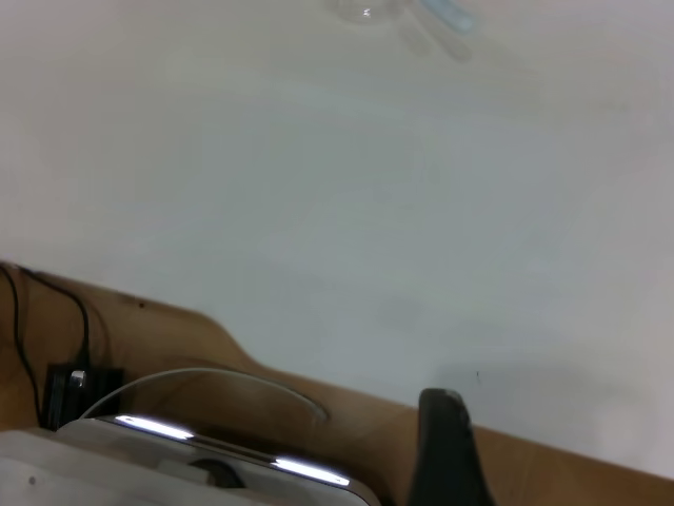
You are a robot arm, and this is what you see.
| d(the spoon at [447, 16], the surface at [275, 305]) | 24 cm |
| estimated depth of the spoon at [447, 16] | 46 cm |
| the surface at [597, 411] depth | 41 cm |
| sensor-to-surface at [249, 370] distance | 46 cm |
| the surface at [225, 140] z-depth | 47 cm |
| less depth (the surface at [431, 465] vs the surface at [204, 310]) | The surface at [431, 465] |
